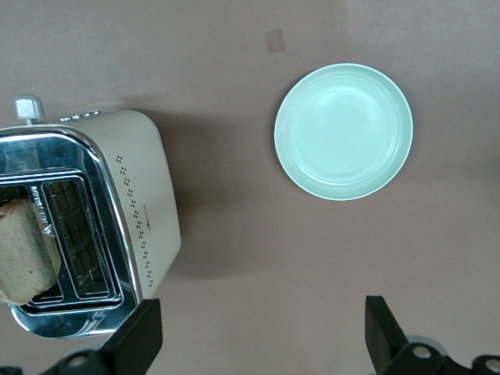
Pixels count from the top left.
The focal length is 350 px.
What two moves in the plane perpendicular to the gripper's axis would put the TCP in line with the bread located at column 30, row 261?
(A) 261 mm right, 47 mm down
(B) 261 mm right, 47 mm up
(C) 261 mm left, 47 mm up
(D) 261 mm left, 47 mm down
D
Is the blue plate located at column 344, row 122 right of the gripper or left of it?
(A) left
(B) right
B
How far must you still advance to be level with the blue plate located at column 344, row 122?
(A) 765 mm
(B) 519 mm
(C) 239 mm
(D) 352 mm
D
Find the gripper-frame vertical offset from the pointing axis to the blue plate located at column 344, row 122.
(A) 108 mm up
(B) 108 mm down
A
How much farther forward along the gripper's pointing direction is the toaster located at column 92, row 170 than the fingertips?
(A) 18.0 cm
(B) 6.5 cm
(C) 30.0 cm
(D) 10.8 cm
A
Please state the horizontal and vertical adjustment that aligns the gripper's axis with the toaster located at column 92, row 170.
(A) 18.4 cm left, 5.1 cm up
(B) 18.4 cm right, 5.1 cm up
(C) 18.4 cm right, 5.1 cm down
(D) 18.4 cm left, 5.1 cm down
A
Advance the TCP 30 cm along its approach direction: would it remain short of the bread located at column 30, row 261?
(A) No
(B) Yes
A
